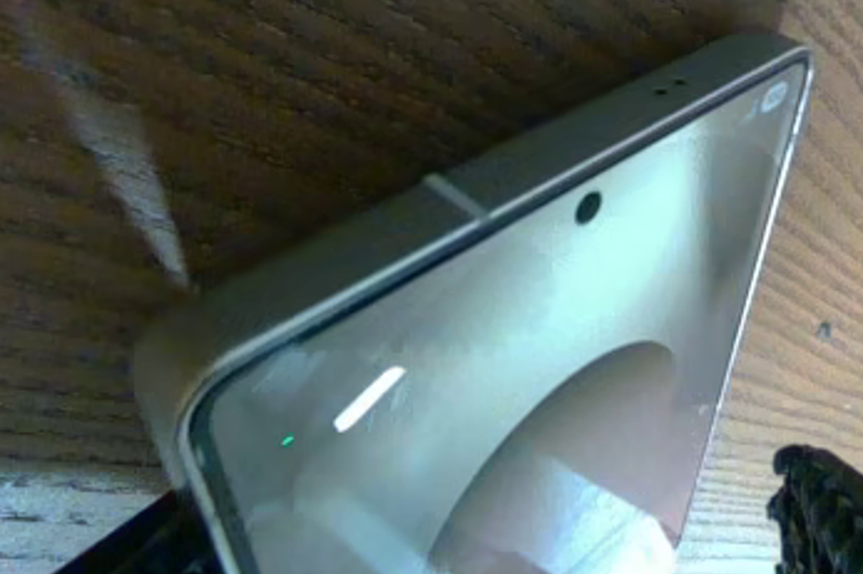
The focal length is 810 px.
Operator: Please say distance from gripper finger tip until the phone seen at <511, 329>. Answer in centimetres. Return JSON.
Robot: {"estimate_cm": 2.2}
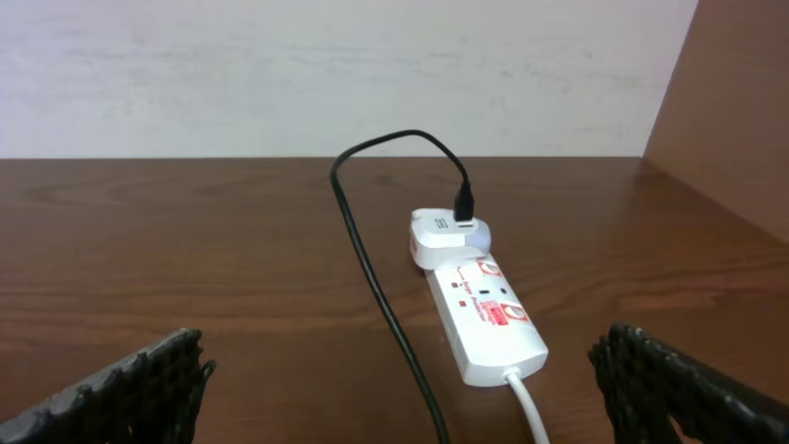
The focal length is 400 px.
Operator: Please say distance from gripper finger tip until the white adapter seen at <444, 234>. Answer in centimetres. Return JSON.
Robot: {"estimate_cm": 25.3}
